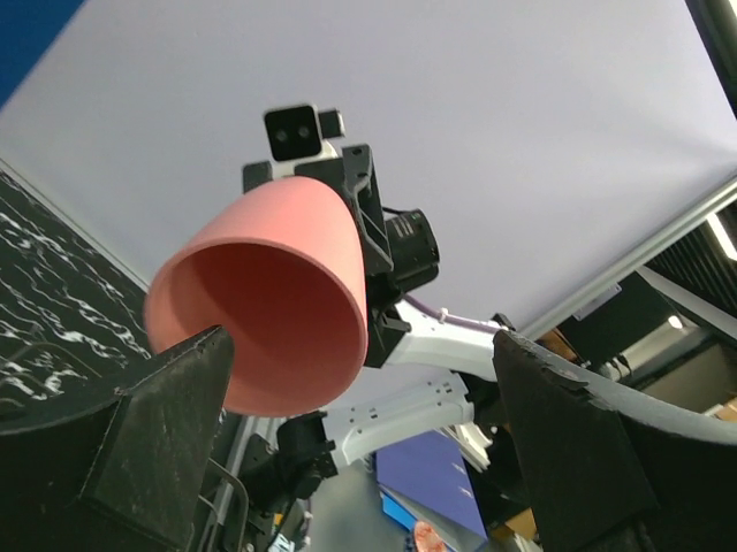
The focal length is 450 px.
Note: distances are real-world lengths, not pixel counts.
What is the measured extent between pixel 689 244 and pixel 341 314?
165.04 inches

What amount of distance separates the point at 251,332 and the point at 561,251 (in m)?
0.773

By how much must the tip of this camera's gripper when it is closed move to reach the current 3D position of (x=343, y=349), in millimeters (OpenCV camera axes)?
(-9, 8, 29)

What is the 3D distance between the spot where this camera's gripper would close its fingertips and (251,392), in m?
0.061

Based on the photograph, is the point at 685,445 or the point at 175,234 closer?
the point at 685,445

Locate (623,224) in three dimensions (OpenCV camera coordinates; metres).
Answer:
(0.476, -0.104, 0.837)

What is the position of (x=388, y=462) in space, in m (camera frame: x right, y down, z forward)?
(0.040, 0.395, 0.966)

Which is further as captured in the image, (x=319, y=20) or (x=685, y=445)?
(x=319, y=20)

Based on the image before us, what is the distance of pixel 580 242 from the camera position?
33.20 inches

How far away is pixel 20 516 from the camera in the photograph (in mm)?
60

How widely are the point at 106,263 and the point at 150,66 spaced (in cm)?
31.4

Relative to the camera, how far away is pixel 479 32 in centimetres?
70.1

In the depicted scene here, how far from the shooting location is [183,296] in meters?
0.177

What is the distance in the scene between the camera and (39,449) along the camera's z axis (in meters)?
0.061

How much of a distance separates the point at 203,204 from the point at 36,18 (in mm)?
324

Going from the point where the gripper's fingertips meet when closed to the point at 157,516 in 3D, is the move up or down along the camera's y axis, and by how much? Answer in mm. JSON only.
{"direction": "down", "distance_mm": 32}

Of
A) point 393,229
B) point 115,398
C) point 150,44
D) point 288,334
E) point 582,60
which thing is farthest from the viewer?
point 582,60

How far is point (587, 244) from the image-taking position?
0.845m

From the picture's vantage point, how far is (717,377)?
3.952m

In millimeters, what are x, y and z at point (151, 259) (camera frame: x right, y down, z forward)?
(-388, -37, 792)

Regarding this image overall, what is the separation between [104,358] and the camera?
22.57 inches

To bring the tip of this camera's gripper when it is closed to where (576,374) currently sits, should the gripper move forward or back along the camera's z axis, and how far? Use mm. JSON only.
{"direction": "back", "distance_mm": 46}

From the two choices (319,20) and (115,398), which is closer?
(115,398)

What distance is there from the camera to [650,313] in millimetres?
920

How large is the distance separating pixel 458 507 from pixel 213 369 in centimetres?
101.0

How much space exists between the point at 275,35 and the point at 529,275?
1.992 feet

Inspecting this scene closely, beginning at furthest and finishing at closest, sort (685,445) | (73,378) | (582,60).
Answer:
1. (582,60)
2. (73,378)
3. (685,445)
